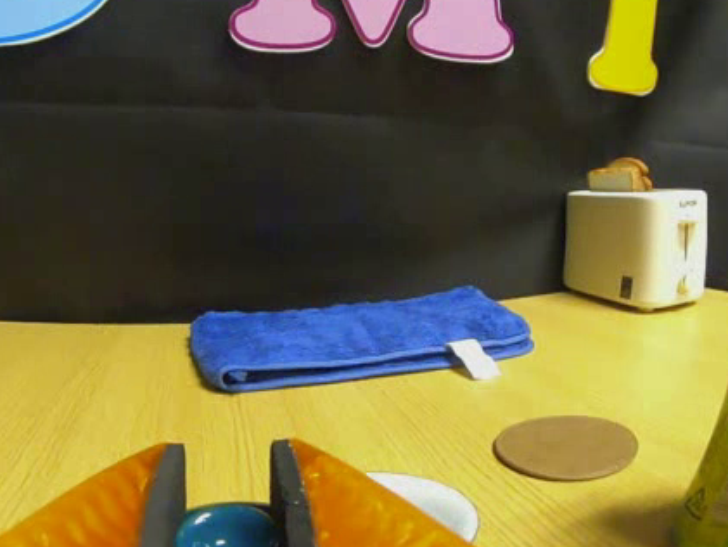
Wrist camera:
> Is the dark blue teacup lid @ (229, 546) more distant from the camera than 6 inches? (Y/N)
N
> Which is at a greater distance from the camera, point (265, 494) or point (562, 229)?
point (562, 229)
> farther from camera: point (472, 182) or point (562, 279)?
point (562, 279)
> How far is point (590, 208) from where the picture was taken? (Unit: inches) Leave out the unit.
28.4
